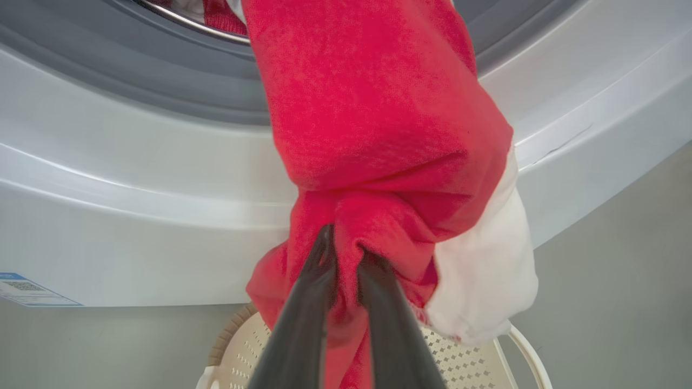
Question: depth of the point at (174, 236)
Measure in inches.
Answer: 8.6 in

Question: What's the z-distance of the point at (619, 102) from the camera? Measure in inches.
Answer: 5.6 in

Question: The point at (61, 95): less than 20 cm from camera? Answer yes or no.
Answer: yes

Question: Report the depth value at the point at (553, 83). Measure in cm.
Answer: 14.3 cm

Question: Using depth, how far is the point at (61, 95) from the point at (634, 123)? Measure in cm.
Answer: 31.8 cm

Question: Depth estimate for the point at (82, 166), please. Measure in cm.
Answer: 16.3 cm

